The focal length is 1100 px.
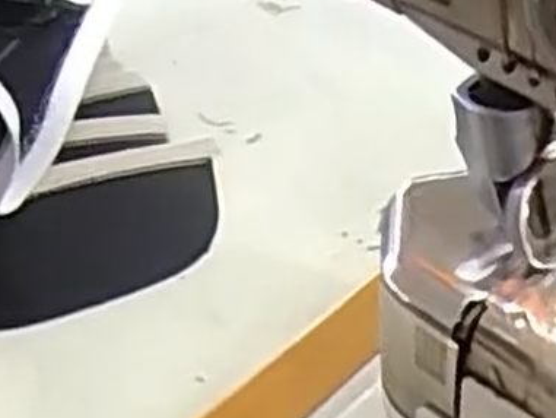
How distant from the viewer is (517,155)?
0.805 feet

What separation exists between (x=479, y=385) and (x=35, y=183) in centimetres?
34.1

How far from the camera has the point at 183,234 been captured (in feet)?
1.82

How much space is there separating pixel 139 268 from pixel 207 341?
0.192 feet

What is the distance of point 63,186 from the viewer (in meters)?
0.57

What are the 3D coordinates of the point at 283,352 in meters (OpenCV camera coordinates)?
(0.002, 0.062, 0.480)

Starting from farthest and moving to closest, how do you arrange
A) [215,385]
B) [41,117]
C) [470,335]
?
[41,117]
[215,385]
[470,335]

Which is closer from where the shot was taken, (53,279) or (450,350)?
(450,350)

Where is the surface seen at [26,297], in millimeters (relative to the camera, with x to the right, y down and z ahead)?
(-118, 41, 517)

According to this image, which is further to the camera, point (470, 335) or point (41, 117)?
point (41, 117)

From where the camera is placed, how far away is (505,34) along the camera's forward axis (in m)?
0.20

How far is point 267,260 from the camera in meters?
0.54

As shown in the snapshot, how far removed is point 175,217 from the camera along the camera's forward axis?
56.3cm

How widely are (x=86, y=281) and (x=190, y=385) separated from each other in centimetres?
8.1

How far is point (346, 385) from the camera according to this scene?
0.46m

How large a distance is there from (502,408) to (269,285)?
26.4 centimetres

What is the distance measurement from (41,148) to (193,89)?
0.408 ft

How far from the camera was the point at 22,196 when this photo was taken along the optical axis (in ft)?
1.81

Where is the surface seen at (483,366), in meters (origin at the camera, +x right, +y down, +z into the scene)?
(0.049, 0.037, 0.266)

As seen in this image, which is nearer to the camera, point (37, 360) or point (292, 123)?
point (37, 360)

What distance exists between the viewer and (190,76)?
0.68m

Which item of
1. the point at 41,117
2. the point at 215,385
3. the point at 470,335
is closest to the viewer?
the point at 470,335

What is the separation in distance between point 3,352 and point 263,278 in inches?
4.92
